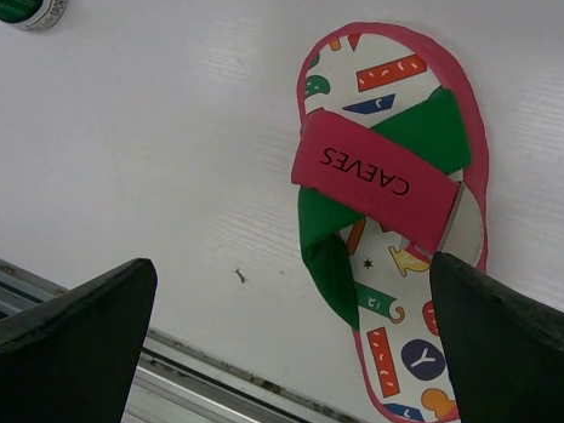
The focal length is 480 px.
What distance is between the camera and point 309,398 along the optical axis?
14.23 inches

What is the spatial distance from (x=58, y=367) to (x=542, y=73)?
293 millimetres

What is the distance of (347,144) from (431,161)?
0.159ft

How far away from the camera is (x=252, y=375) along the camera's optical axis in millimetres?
377

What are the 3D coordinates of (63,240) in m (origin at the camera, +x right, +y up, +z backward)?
(-0.191, -0.025, -0.429)

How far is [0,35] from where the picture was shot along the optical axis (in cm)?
42.5

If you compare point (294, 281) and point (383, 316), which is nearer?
point (383, 316)

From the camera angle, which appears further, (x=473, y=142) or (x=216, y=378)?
(x=216, y=378)

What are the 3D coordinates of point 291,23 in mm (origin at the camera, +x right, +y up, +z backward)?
(7, 130, -329)

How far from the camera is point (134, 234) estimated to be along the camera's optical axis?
0.401m

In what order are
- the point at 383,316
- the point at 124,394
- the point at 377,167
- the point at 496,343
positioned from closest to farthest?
the point at 496,343, the point at 124,394, the point at 377,167, the point at 383,316

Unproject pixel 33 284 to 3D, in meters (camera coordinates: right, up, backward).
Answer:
(-0.227, -0.067, -0.450)

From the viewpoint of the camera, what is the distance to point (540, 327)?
85 millimetres

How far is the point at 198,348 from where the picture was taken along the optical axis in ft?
1.288

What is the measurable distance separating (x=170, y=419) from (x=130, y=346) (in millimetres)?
318

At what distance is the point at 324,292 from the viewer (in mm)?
272

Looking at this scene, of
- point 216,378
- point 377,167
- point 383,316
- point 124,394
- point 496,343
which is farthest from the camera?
point 216,378

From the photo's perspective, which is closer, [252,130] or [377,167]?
[377,167]

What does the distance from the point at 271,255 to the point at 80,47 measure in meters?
0.231

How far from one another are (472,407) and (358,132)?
0.159 metres

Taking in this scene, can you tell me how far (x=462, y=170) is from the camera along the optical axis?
0.871ft

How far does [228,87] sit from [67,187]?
17.4 cm

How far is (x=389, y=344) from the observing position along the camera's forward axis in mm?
292
